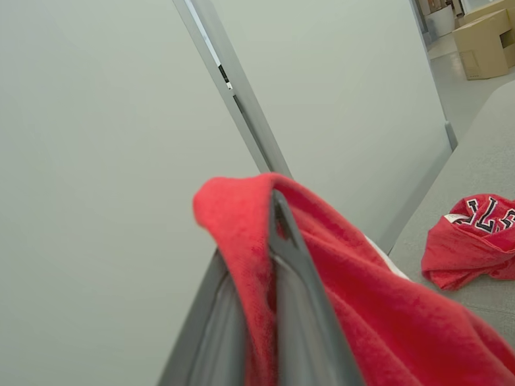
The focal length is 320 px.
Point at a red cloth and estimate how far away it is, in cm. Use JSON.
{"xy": [477, 237], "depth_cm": 43.4}
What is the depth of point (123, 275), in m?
0.539
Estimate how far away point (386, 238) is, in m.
1.036
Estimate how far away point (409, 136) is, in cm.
115.7
